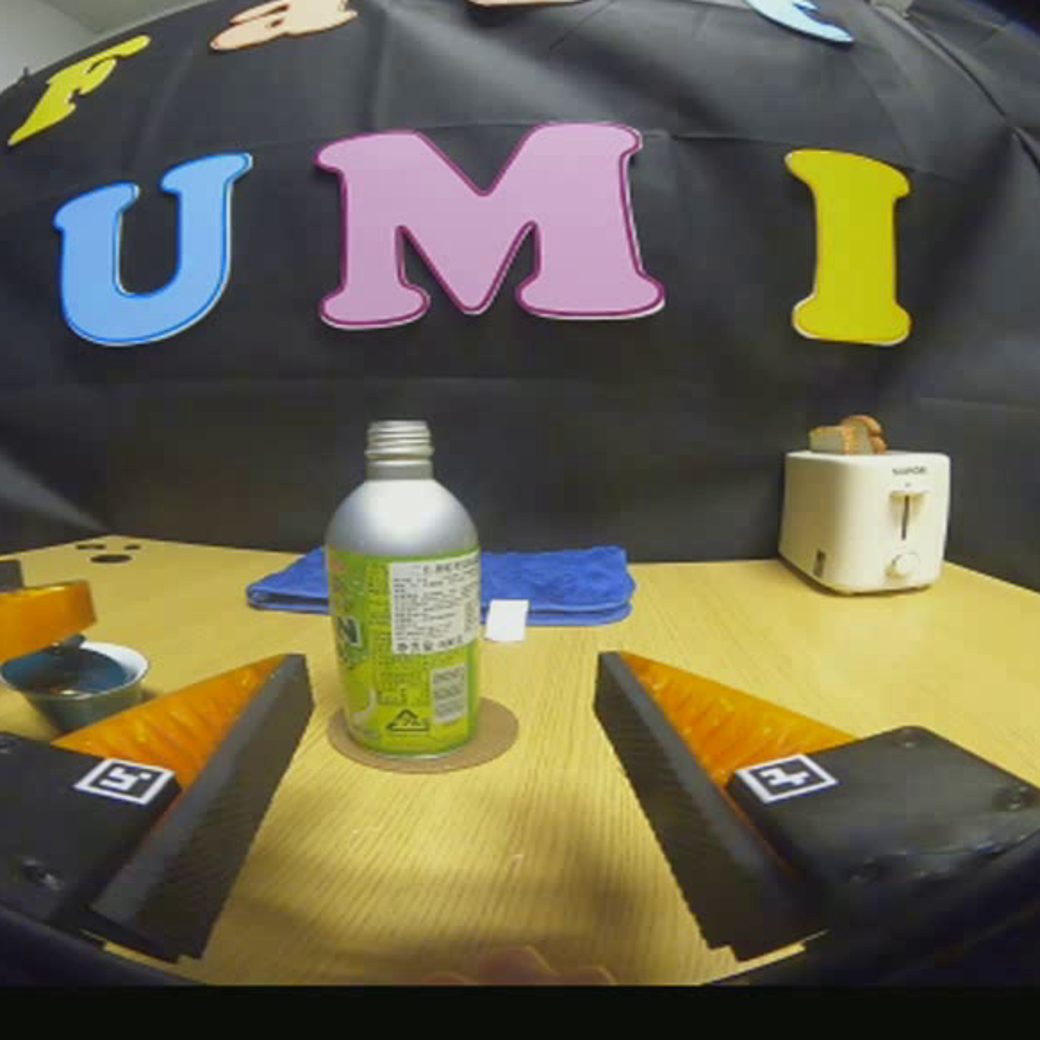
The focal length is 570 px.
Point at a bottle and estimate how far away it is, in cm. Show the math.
Location: (398, 541)
Endpoints: (329, 588), (478, 588)
Apparent size = 478 - 329 = 149 px
Real size: about 6.6 cm
Distance = focal length * real size / apparent size = 570 * 6.6 / 149 = 25.2 cm
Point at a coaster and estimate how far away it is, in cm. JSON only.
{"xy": [493, 732], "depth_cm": 27.1}
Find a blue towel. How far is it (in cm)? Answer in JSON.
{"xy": [571, 586], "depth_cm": 48.9}
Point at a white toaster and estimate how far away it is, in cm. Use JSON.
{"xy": [866, 500], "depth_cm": 38.6}
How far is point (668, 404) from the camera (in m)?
0.571
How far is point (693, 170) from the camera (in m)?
0.502
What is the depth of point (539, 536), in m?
0.629
